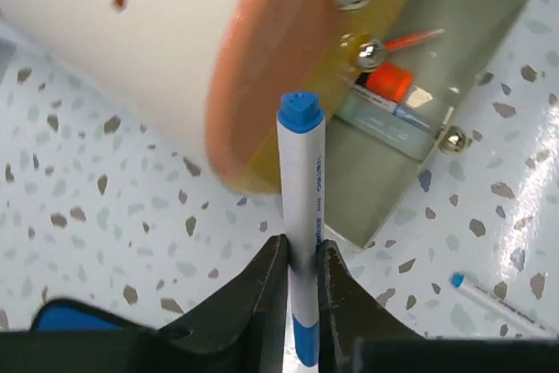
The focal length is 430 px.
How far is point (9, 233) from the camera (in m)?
0.444
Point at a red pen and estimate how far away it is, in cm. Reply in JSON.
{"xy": [413, 41], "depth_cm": 35.3}
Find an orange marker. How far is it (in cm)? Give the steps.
Pixel: (388, 81)
Edges: (382, 96), (397, 66)
Size in pixels = √((397 - 382)² + (96 - 66)²) = 34 px
Actual size ≈ 2.8 cm
Depth = focal length · actual size / size in pixels = 430 · 2.8 / 34 = 35.4 cm
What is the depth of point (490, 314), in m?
0.362
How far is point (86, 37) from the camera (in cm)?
19.7
